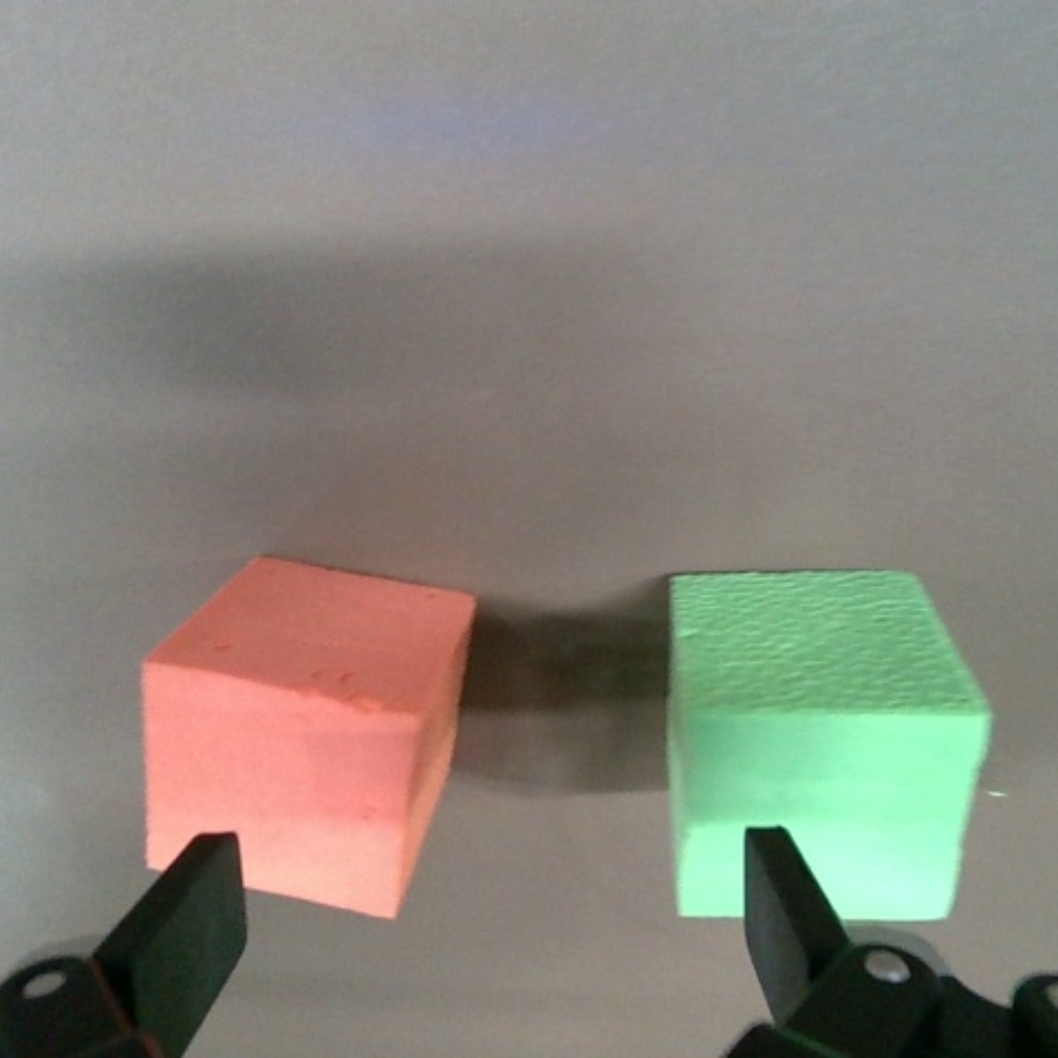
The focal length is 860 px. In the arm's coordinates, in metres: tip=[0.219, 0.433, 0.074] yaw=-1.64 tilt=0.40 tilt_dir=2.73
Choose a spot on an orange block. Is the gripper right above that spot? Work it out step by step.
Orange block: pixel (305, 695)
Where the gripper would land: (548, 617)
Gap right in the image: about -0.043 m
Gap up in the image: about 0.015 m (measured parallel to the ground, though from here the point appears below the landing spot)
Image right, in the arm's axes = (cos(yaw), sin(yaw)) = (cos(-1.64), sin(-1.64)) = (-0.069, -0.998)
Image up, in the arm's axes = (-sin(yaw), cos(yaw)) = (0.998, -0.069)
Move = gap right * image right + gap up * image up = -0.043 * (-0.069, -0.998) + 0.015 * (0.998, -0.069) = (0.018, 0.042) m
Target = tip + move = (0.219, 0.433) + (0.018, 0.042) = (0.237, 0.475) m
Distance to move = sqrt(0.018^2 + 0.042^2) = 0.046 m
Lined up (within 0.02 m)? 0.046 >= 0.02, so no
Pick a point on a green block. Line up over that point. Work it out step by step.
Green block: pixel (827, 706)
Where the gripper would land: (548, 617)
Gap right in the image: about 0.063 m
Gap up in the image: about 0.018 m (measured parallel to the ground, though from here the point appears below the landing spot)
Image right, in the arm's axes = (cos(yaw), sin(yaw)) = (cos(-1.64), sin(-1.64)) = (-0.069, -0.998)
Image up, in the arm's axes = (-sin(yaw), cos(yaw)) = (0.998, -0.069)
Move = gap right * image right + gap up * image up = 0.063 * (-0.069, -0.998) + 0.018 * (0.998, -0.069) = (0.014, -0.064) m
Target = tip + move = (0.219, 0.433) + (0.014, -0.064) = (0.233, 0.369) m
Distance to move = sqrt(0.014^2 + (-0.064)^2) = 0.066 m
Lined up before the move (within 0.02 m)? 0.066 >= 0.02, so no
